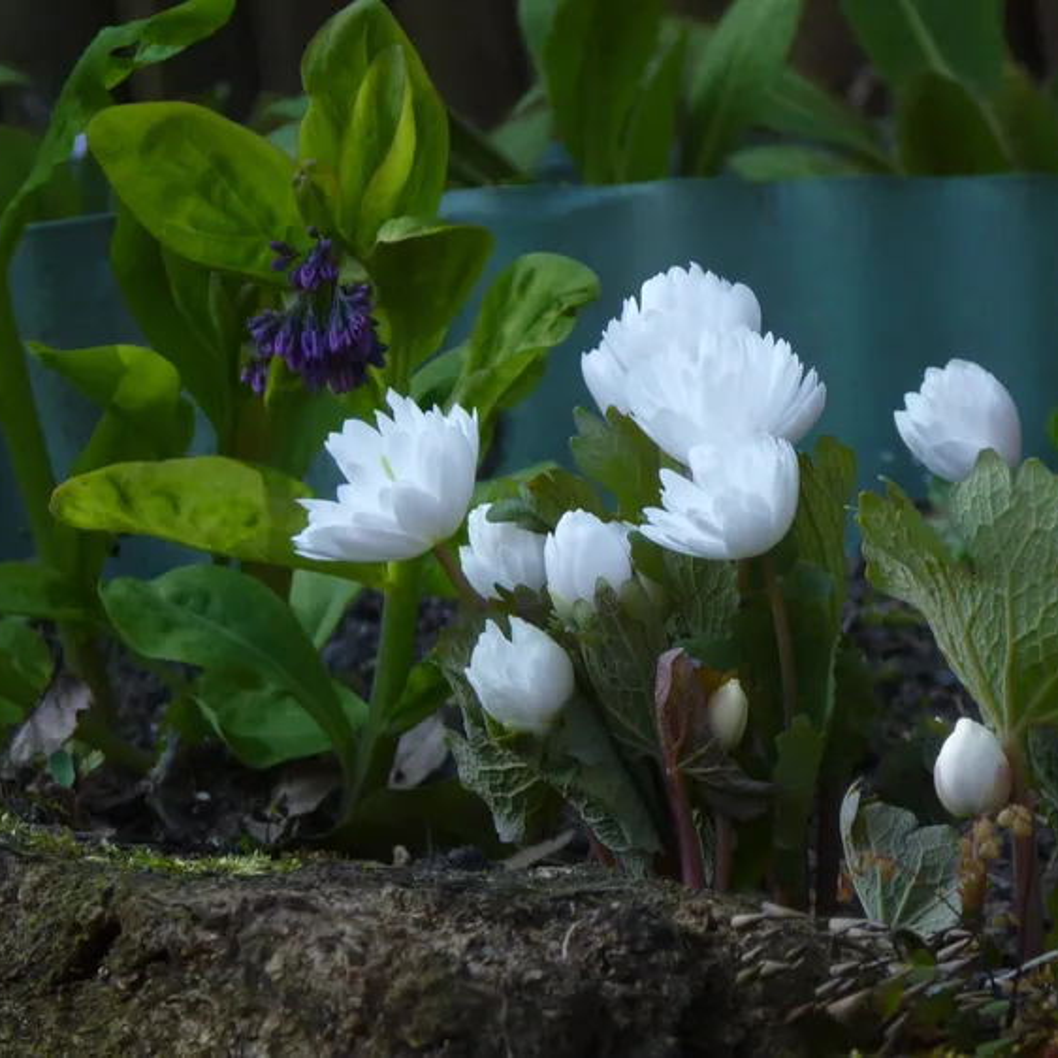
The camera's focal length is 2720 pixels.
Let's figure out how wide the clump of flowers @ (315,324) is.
3.7 cm
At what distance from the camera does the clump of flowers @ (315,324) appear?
63.7 cm
